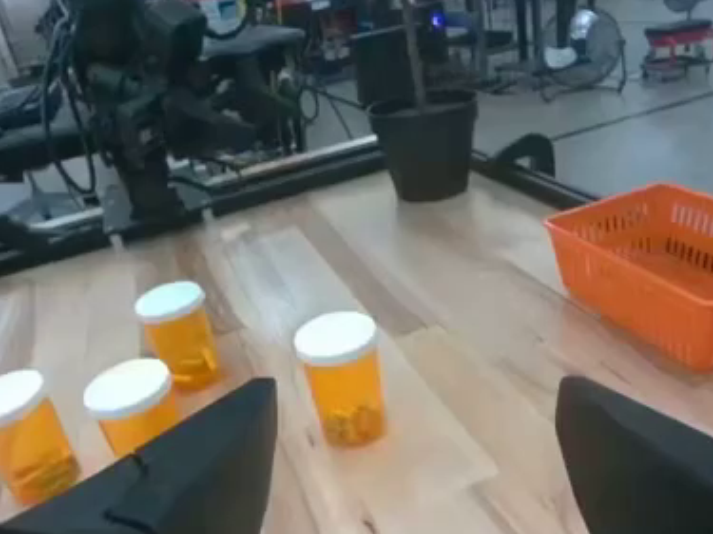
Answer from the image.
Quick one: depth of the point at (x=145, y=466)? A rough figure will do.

70 mm.

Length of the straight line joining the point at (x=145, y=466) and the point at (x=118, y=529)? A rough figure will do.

14 mm.

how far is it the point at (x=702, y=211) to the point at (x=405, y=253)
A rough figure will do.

240 mm.

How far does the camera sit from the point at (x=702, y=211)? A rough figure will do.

434 mm.

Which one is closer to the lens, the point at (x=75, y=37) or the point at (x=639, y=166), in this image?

The point at (x=75, y=37).

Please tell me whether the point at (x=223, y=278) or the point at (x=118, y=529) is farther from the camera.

The point at (x=223, y=278).

